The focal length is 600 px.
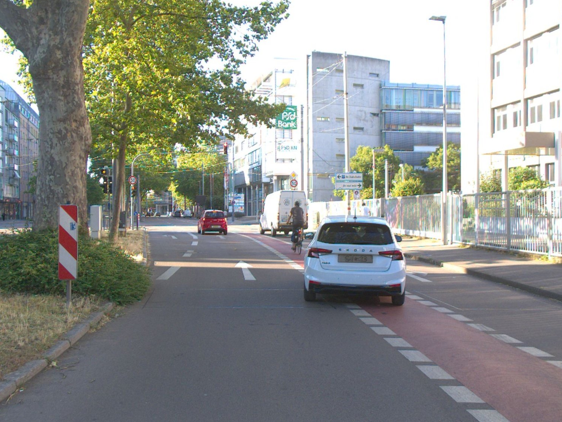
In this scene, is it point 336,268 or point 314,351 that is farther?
point 336,268

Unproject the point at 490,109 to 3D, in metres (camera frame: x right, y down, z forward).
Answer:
(18.89, -8.68, 54.98)

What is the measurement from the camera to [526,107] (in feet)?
166

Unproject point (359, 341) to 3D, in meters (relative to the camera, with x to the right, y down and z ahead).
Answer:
(0.94, 1.48, 7.24)

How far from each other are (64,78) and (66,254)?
3965 mm

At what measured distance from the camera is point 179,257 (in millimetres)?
18739

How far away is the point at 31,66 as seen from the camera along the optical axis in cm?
1065

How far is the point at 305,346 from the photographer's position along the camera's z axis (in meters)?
6.94

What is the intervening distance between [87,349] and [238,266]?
31.8 feet

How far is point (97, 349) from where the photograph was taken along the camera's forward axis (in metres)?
6.59

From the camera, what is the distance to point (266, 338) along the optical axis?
24.0 ft

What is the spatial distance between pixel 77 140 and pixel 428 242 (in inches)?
696

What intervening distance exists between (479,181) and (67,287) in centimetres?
4509

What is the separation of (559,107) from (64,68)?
1708 inches

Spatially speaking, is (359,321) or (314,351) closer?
(314,351)

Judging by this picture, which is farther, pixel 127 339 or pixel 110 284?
pixel 110 284

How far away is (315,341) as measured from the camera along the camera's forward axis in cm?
714

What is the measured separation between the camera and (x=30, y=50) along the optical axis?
35.7 ft

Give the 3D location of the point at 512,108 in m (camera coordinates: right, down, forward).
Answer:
(19.94, -8.39, 52.53)

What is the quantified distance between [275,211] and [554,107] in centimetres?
2562

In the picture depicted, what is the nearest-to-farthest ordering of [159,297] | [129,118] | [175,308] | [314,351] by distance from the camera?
[314,351] → [175,308] → [159,297] → [129,118]

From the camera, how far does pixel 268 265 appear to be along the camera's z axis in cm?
1652

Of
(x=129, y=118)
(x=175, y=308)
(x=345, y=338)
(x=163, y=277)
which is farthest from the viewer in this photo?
(x=129, y=118)
